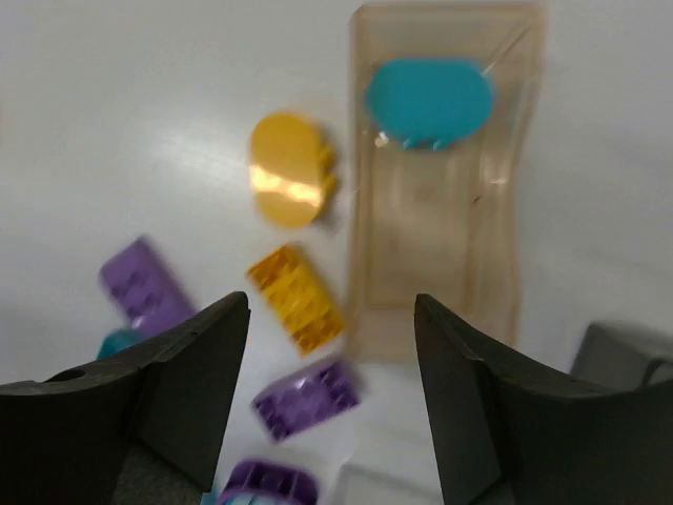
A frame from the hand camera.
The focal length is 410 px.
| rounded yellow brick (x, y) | 286,172 |
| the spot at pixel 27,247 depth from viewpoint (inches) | 10.6 |
